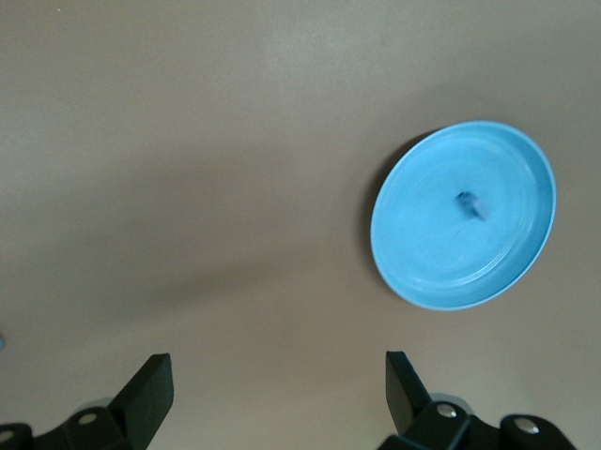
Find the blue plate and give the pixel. (512, 273)
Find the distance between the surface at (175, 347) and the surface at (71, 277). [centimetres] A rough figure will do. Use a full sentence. Between the surface at (175, 347) and the surface at (71, 277), the distance is 12 cm.
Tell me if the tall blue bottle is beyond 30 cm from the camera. This image doesn't seem to have a tall blue bottle in it.
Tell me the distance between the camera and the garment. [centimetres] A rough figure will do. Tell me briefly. I can't tell, because I don't see any garment.
